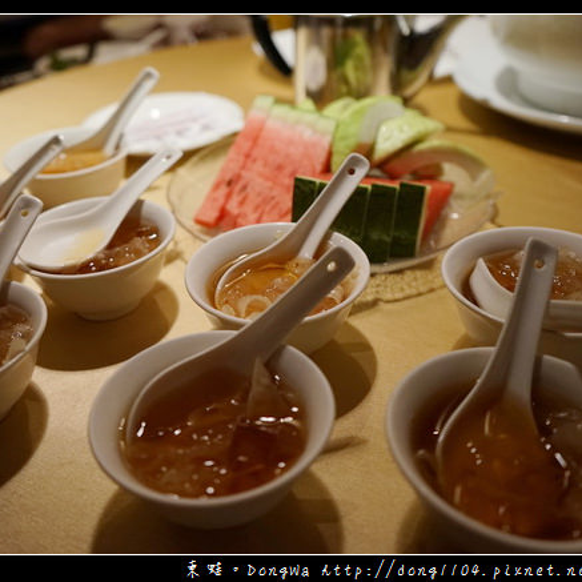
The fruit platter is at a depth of fifty-seven centimetres.
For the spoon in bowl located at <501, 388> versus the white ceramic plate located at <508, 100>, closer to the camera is the spoon in bowl.
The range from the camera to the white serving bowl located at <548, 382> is thirty-six centimetres.
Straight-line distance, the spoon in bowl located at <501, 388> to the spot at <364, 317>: twelve centimetres.
